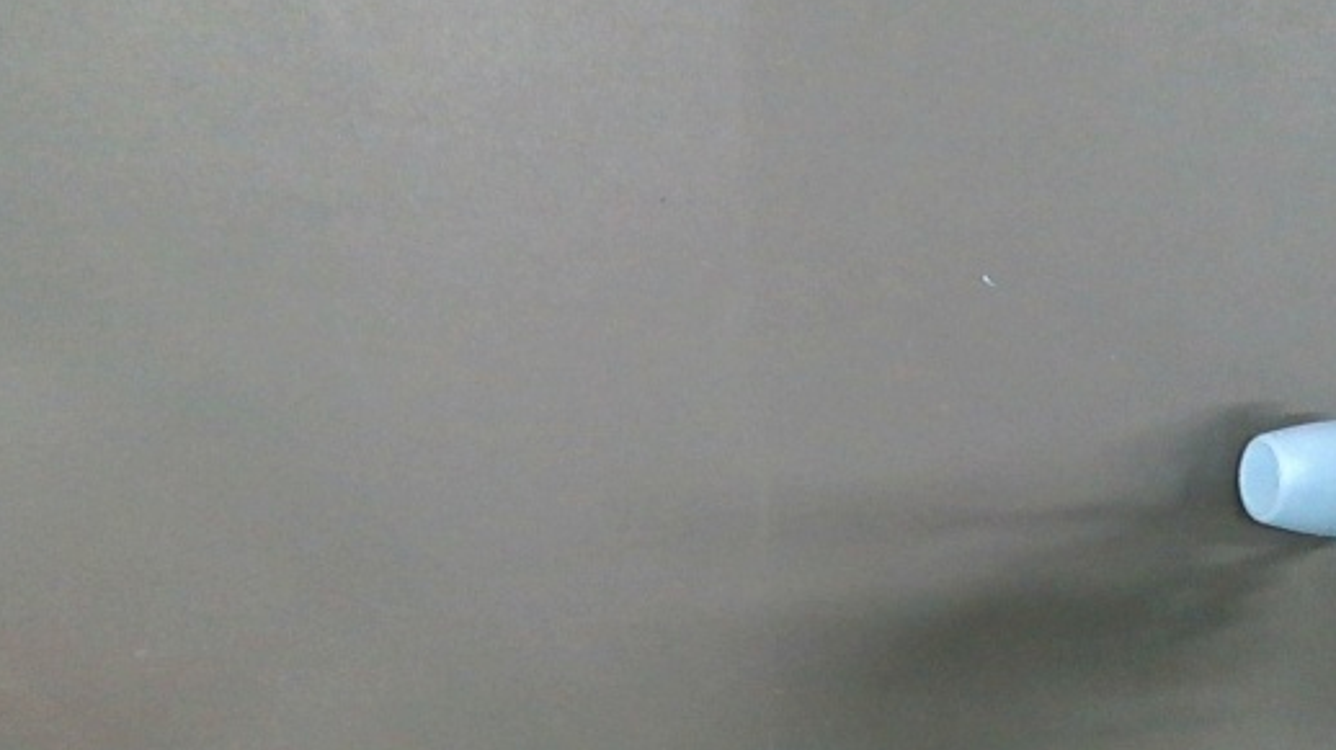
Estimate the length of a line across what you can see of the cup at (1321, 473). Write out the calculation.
Actual size ≈ 6.6 cm
Edges: (1321, 421), (1321, 537)
Apparent size = 537 − 421 = 116 px
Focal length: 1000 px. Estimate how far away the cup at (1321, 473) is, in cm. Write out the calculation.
Distance = focal length × actual size / apparent size = 1000 × 6.6 / 116 = 56.9 cm
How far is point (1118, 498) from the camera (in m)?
0.622
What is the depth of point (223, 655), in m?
0.598
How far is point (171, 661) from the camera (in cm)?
59.7
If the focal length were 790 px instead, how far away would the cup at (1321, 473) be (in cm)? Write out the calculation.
Distance = focal length × actual size / apparent size = 790 × 6.6 / 116 = 44.9 cm
